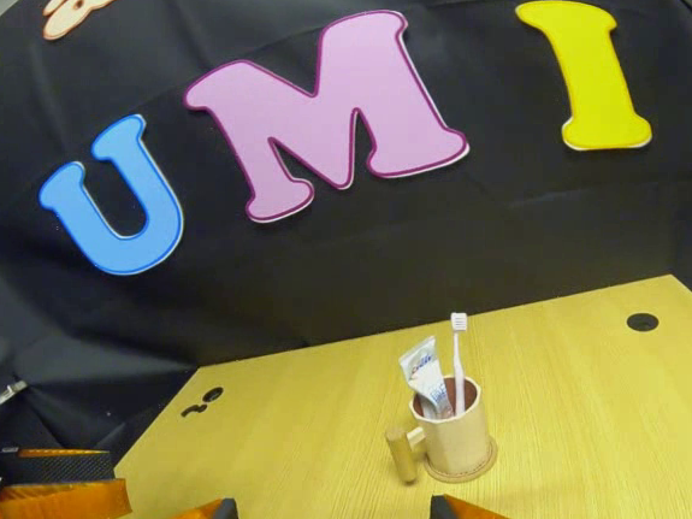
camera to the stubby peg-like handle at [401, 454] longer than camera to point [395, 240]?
no

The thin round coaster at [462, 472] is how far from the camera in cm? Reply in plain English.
The camera is separated from the thin round coaster at [462, 472] by 35.7 cm.

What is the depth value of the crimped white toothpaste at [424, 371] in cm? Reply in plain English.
In this image, the depth of the crimped white toothpaste at [424, 371] is roughly 37.1 cm.

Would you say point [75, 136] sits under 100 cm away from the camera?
yes

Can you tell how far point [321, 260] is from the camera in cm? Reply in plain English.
Point [321, 260] has a depth from the camera of 67.4 cm.

